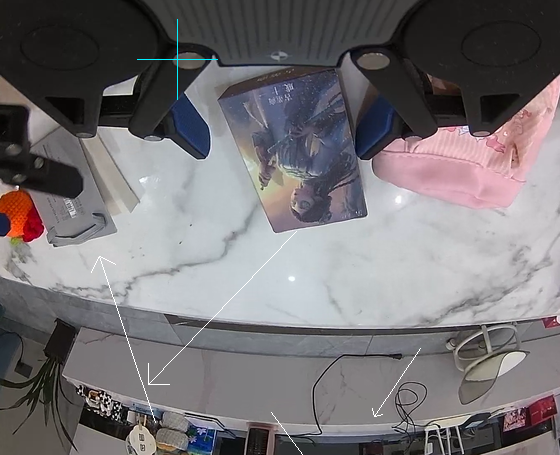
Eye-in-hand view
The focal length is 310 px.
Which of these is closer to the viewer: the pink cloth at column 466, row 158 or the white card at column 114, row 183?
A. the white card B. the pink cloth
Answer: B
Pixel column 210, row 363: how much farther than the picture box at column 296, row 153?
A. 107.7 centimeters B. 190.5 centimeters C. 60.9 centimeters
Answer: A
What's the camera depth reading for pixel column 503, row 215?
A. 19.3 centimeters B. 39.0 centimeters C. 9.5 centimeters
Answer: A
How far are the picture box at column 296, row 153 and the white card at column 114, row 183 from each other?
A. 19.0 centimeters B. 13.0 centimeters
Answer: B
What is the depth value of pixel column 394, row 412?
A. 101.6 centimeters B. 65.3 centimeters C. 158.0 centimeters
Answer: A
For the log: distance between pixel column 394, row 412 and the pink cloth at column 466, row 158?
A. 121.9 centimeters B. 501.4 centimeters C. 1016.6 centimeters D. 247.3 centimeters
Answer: A
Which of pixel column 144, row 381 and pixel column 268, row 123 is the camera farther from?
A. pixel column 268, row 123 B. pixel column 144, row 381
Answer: B
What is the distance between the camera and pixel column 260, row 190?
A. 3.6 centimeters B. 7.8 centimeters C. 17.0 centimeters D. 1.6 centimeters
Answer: C
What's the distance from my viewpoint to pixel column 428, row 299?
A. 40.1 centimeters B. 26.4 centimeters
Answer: B
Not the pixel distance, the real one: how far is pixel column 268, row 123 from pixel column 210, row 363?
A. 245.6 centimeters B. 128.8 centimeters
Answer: B
